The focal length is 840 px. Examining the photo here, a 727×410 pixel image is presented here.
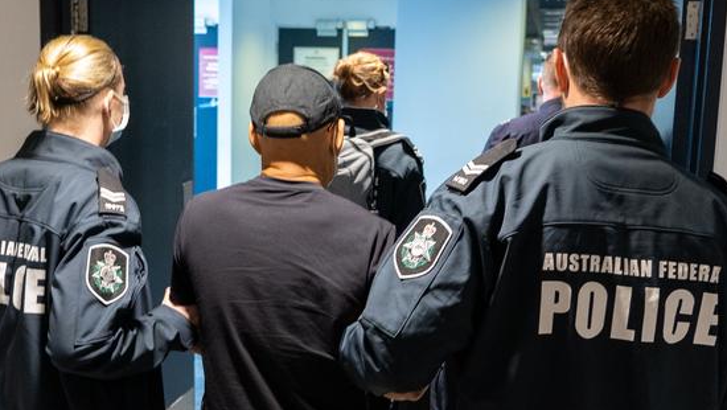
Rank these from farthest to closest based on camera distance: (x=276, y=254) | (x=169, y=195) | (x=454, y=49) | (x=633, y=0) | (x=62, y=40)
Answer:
(x=454, y=49), (x=169, y=195), (x=62, y=40), (x=276, y=254), (x=633, y=0)

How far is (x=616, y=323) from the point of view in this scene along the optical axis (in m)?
1.26

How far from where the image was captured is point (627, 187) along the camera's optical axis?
1263 mm

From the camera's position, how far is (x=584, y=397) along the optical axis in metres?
1.26

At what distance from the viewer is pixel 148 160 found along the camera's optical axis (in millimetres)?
3227

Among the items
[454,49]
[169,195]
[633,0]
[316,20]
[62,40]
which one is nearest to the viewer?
[633,0]

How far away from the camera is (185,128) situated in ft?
11.7

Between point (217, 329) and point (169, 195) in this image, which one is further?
point (169, 195)

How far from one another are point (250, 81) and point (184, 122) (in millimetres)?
5224

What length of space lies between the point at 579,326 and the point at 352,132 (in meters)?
1.76

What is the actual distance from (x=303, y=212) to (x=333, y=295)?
16 cm

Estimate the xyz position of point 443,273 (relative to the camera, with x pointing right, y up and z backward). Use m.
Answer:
(0.12, -0.10, -1.26)

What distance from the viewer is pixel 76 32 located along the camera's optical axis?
2.69 meters

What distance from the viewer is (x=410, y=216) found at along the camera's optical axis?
9.81 ft

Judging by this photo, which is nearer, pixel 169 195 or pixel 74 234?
pixel 74 234

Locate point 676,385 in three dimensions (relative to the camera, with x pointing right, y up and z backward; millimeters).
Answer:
(471, -272, -1268)

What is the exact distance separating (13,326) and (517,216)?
3.45 feet

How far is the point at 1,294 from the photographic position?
5.56 ft

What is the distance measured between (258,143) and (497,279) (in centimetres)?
58

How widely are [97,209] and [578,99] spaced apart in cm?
95

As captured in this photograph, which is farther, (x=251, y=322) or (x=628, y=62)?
(x=251, y=322)

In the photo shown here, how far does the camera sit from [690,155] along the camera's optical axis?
241 cm

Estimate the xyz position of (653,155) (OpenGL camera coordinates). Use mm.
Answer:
(445, 76, -1296)
